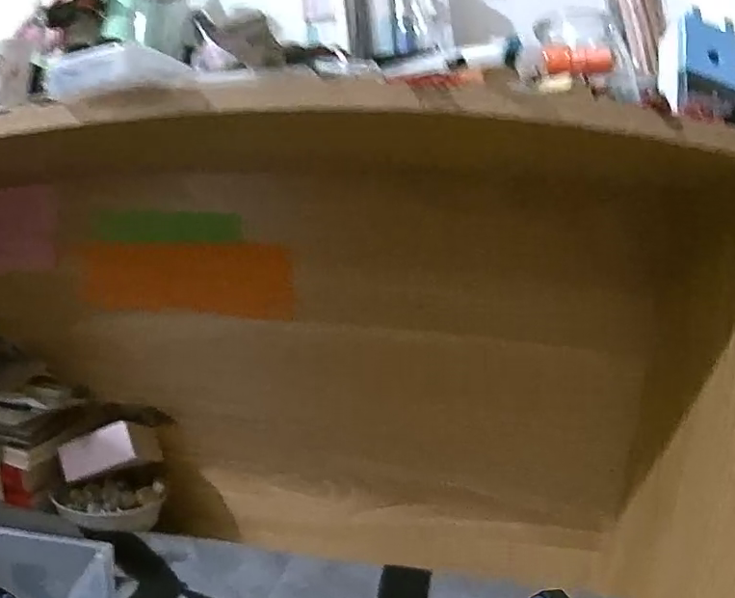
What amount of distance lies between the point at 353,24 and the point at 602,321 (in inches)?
12.44

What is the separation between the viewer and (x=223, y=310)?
1.698 feet

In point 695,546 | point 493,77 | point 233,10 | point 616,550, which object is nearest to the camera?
point 493,77

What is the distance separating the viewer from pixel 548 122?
27.9 cm

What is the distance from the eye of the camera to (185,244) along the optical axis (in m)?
0.517

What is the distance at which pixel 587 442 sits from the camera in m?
0.494

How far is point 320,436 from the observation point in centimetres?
51.7

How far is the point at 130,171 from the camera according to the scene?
0.506m

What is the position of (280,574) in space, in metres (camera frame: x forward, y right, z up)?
(0.436, -0.066, -0.218)

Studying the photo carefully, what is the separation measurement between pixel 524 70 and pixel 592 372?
11.45 inches

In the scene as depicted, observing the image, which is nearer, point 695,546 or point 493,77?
point 493,77

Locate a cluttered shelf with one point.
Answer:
(284, 122)

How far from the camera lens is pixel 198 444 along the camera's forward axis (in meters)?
0.527

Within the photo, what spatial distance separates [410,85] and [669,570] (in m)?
0.358

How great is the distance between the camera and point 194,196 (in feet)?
1.682

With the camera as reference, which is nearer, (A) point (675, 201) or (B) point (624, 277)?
(A) point (675, 201)

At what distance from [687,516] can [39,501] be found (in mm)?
524

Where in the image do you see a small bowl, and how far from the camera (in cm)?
(112, 506), 43.8 cm

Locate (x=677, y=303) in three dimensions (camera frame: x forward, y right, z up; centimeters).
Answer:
(43.0, 24.7, 0.9)
